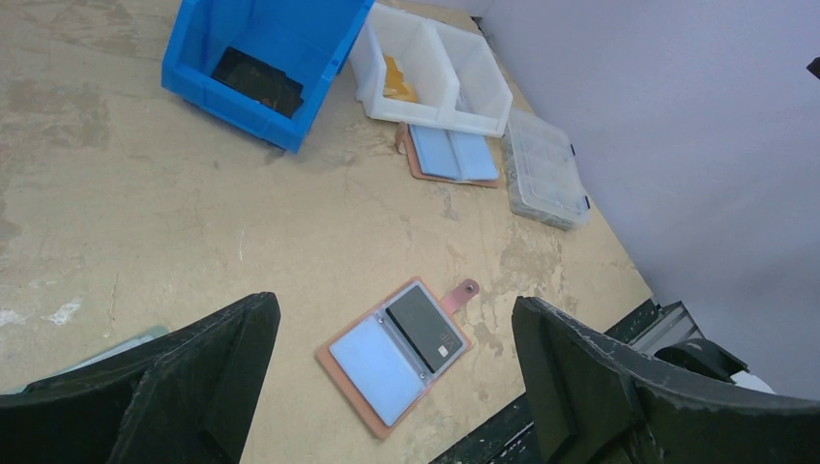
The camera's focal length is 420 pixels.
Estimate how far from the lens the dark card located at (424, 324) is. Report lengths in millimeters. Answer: Around 459 mm.
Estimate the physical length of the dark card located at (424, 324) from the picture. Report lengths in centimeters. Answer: Around 8 cm.
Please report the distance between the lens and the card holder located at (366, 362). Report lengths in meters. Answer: Around 0.42 m.
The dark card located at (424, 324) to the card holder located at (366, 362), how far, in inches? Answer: Around 3 in.
